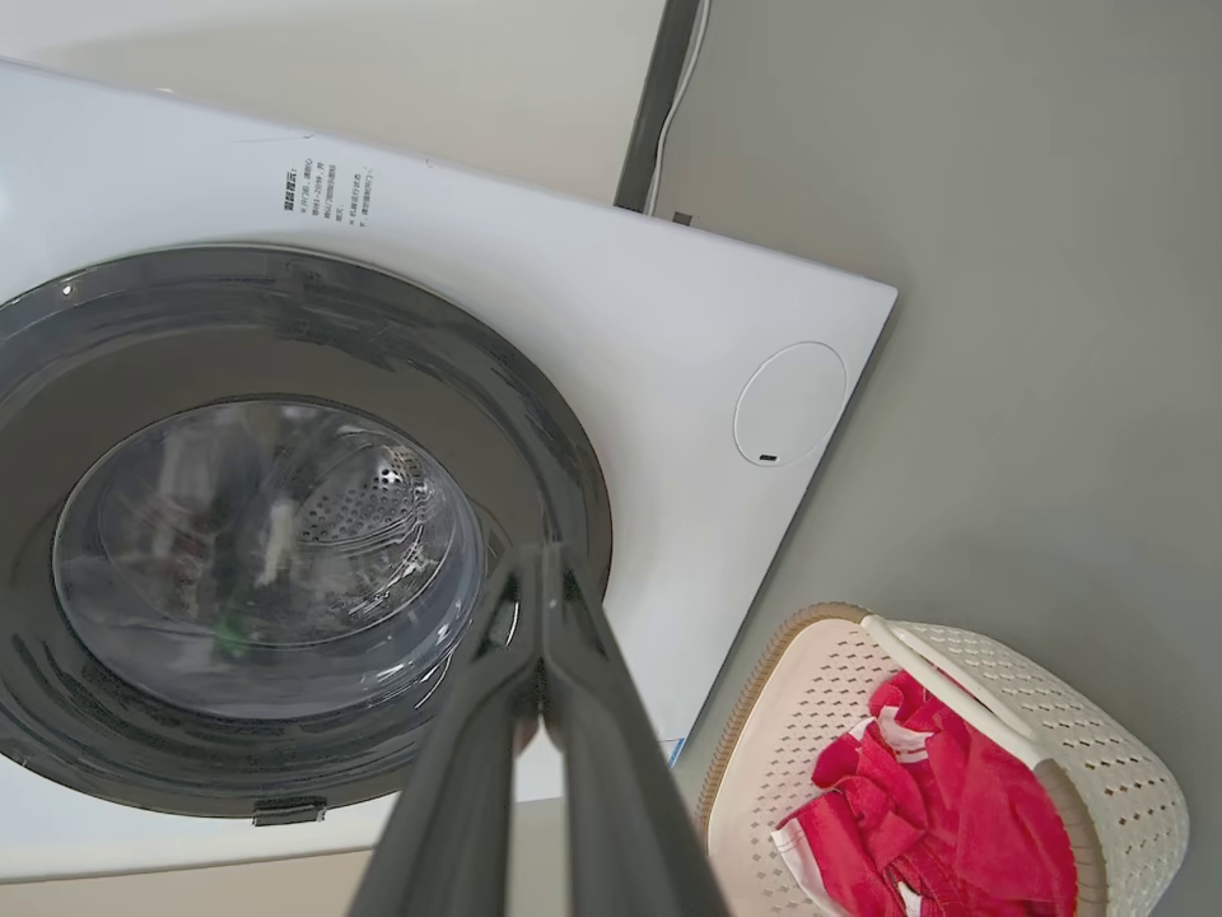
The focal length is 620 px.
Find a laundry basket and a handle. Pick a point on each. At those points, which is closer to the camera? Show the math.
Laundry basket: at (836, 651), depth ≈ 41.1 cm
Handle: at (922, 660), depth ≈ 31.5 cm
Depths: 31.5 < 41.1
Answer: handle
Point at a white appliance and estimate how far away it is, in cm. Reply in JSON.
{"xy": [181, 364], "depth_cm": 33.8}
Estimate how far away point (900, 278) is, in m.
0.504
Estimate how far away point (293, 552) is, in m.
0.484
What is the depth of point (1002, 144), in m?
0.427
